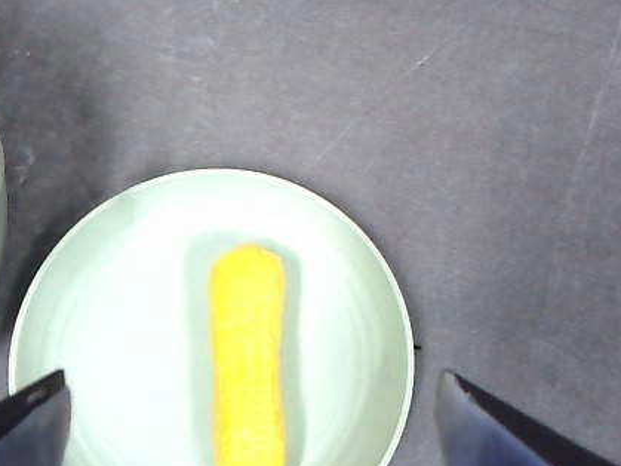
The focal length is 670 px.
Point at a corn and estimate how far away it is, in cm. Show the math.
Location: (251, 386)
Endpoints: (212, 387), (280, 387)
Size in pixels = 280 - 212 = 68 px
True size ≈ 3.3 cm
Depth = focal length × true size / size in pixels = 670 × 3.3 / 68 = 32.5 cm
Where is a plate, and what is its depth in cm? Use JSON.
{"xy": [110, 349], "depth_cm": 35.9}
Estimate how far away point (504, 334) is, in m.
0.362
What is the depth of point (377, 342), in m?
0.351
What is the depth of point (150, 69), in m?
0.426
